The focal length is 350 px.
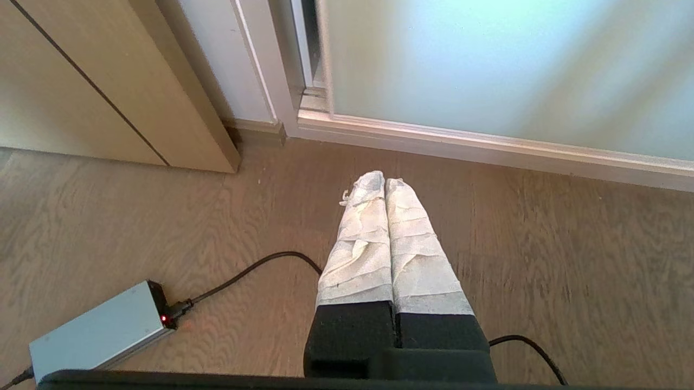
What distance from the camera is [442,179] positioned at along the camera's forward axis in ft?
2.68

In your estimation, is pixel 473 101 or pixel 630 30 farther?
pixel 473 101

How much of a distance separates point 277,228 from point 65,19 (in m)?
0.48

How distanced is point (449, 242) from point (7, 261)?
950mm

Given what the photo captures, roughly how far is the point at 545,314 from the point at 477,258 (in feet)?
0.54

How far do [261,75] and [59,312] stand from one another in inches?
24.67

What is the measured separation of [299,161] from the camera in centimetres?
83.8

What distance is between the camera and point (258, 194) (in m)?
0.80

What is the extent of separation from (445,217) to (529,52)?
0.36 meters

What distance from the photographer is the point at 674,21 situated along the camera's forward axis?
0.48 m

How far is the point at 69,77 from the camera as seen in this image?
544 millimetres

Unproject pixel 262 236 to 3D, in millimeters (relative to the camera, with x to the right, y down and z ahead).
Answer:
(-188, 79, 759)

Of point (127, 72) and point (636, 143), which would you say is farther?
point (636, 143)

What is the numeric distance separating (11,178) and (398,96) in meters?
0.93

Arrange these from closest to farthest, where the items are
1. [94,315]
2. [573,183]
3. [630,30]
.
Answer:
1. [630,30]
2. [94,315]
3. [573,183]

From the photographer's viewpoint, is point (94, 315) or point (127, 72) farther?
point (94, 315)

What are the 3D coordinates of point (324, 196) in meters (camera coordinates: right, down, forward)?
(-0.055, -0.009, 0.800)

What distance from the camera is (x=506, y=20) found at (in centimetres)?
51.3

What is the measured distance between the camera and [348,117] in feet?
2.64

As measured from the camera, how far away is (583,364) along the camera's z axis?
652 mm

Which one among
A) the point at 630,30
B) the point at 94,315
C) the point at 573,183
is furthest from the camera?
the point at 573,183

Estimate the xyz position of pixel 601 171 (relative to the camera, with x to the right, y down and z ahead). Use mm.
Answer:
(573, -66, 790)

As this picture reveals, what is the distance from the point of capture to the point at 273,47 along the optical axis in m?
0.61
